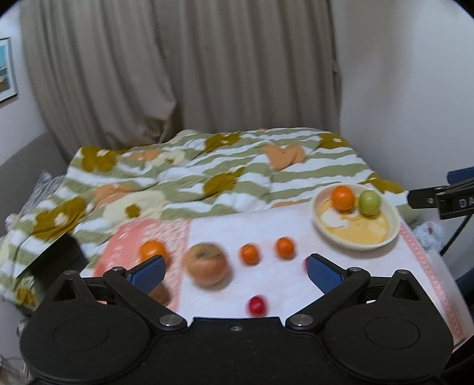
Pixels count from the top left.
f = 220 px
Query: Starting from the middle of the photo, should the arm slide left or right to avoid the cream bowl at (391,234)?
Result: Left
Query: Measuring how far the large brownish fruit at (206,264) is from the green fruit at (369,202), with the tape's end hooked on the green fruit at (369,202), which way does the tape run across the photo: right or left?
Result: Left
Query: Where would you grab the green fruit at (369,202), its left or right side, to pull it out toward the nearest side edge of the image?
Result: Right
